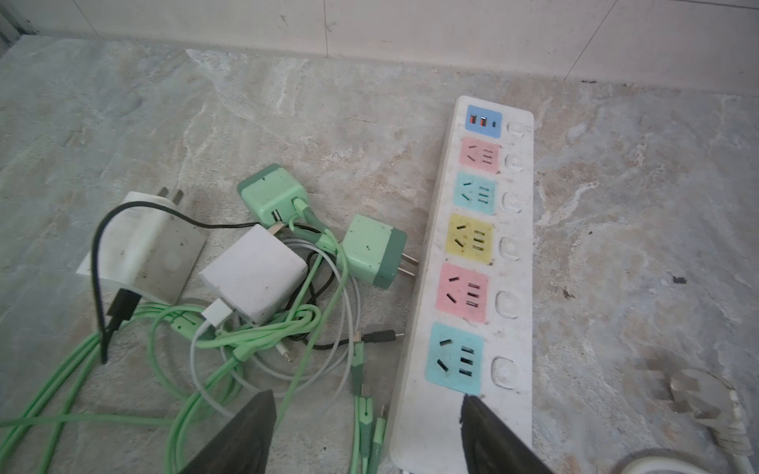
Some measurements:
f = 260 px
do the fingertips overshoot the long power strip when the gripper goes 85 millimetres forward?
No
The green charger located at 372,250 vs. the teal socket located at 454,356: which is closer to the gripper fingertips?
The teal socket
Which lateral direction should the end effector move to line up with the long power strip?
Right
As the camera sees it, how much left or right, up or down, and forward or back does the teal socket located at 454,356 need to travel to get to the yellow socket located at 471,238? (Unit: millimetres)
Right 25 millimetres; up 71 millimetres; forward 36 millimetres
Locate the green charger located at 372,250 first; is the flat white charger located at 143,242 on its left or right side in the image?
Left
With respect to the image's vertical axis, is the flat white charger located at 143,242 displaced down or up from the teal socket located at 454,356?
Up
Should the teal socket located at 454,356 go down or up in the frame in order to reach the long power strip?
Up
